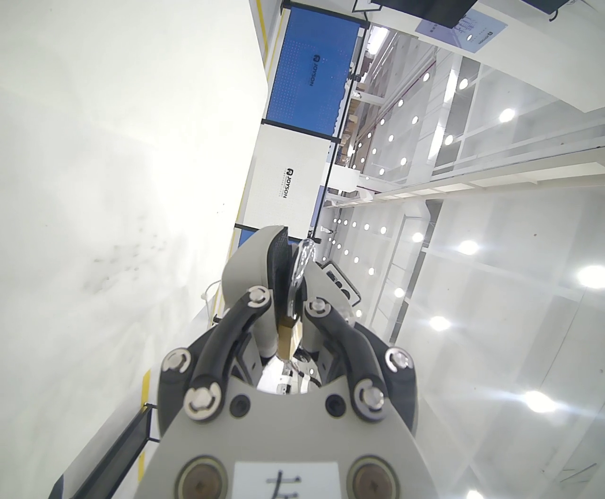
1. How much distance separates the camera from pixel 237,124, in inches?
Roughly 16.9 inches.
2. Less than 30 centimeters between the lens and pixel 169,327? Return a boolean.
False
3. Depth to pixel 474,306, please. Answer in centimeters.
Its depth is about 617.5 centimeters.
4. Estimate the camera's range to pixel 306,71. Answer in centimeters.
Depth: 268.6 centimeters.
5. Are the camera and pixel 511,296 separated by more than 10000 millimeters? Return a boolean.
False
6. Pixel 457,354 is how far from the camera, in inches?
Roughly 249.6 inches from the viewpoint.
